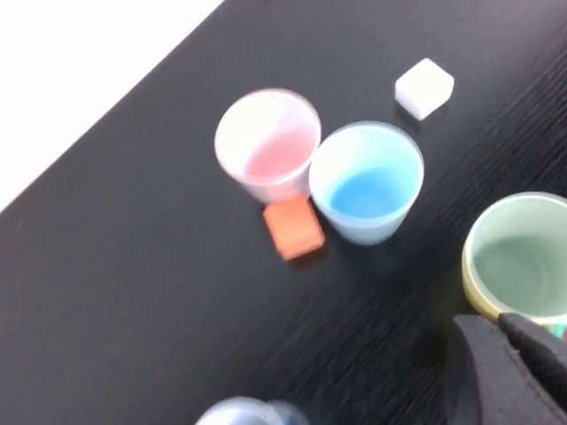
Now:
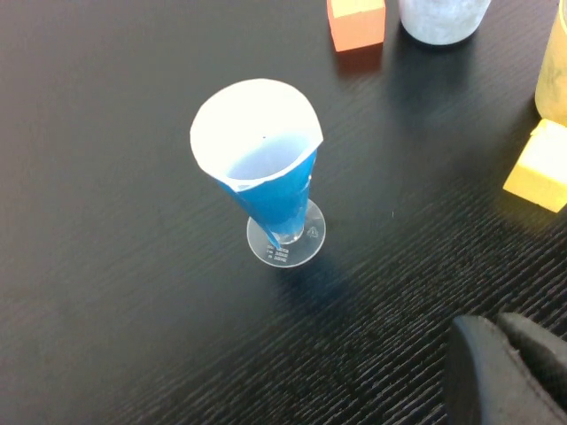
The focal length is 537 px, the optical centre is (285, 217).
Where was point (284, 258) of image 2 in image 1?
out of view
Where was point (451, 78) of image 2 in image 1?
[391, 273]
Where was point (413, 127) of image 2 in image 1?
[368, 328]
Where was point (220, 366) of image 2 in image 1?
out of view
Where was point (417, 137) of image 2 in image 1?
[373, 338]
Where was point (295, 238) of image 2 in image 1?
out of view
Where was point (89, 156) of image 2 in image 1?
[86, 402]
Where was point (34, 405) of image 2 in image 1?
out of view
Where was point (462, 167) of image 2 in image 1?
[416, 364]
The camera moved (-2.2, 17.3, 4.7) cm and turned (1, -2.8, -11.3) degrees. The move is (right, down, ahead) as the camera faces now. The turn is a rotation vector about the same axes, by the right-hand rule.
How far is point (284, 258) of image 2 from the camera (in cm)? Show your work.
Match in image 1: out of view, so can't triangulate
Depth ≈ 34.8 cm
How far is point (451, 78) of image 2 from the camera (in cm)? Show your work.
Match in image 1: (391, 273)
Lens distortion: small
With the camera's turn undone = (391, 273) rotated by (-1, 2.8, 11.3) degrees = (404, 306)
Shift in y = 306 - 78 = 228 px
Pixels from centre = 306 - 217 = 89 px
Depth = (focal length · move down - pixels from centre · move ahead) / shift = (537 · 17.3 - 89 · 4.7) / 228 = (9290.1 - 418.3) / 228 = 8871.8 / 228 = 38.9 cm
